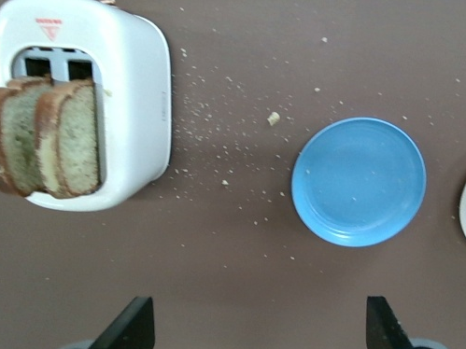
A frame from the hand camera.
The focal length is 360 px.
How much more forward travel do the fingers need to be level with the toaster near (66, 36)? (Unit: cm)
~19.7 cm
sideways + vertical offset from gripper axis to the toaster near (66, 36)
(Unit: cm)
Left: 20.0 cm, up: 17.2 cm
